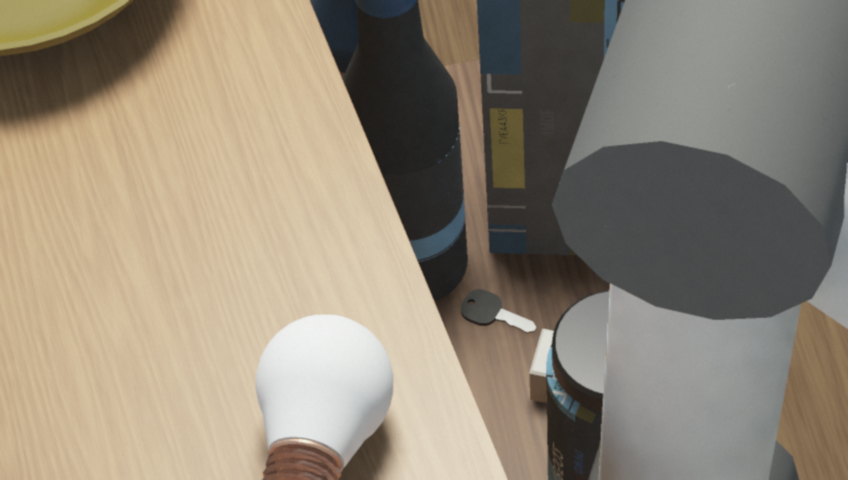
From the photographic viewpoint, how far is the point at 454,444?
30.37 inches

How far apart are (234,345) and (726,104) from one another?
251 mm

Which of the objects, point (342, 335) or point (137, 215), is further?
point (137, 215)

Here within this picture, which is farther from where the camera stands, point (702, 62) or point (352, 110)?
point (352, 110)

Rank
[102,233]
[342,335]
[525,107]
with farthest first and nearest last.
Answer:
[525,107] → [102,233] → [342,335]

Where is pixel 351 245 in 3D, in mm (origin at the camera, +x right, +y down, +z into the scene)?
(-27, 2, 824)

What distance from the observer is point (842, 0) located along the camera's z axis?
0.648 meters

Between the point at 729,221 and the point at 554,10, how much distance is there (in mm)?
428

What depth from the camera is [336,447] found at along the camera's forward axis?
737mm

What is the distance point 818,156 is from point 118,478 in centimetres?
28.3

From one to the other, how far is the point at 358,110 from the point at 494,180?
0.358 feet

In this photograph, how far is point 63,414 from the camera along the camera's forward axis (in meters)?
0.787

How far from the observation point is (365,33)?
1041 mm

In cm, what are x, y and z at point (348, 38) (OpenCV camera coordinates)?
(-3.9, -10.3, 113.9)

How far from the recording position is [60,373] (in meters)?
0.798

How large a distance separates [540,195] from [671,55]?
531mm

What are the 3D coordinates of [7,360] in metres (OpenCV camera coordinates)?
(-0.150, 0.044, 0.802)

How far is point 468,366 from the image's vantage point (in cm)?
116.5

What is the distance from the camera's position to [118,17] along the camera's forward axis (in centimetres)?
89.8

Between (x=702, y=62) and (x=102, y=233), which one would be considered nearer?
(x=702, y=62)

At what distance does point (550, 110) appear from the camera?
3.623 feet

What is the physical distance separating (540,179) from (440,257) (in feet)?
0.219

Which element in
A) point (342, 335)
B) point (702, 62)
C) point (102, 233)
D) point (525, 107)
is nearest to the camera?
point (702, 62)
